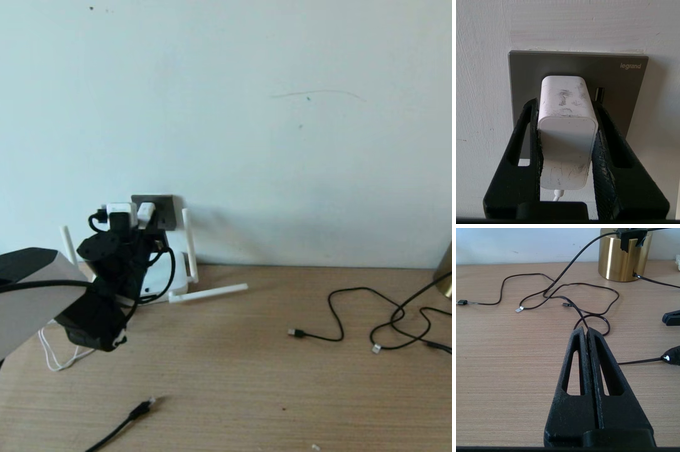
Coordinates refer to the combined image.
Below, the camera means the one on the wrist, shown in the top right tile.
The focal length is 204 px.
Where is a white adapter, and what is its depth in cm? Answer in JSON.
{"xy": [567, 124], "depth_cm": 10.0}
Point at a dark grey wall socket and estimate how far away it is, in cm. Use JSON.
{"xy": [620, 80], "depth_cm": 13.4}
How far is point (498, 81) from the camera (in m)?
0.147
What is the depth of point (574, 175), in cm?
11.9
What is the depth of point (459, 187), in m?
0.208
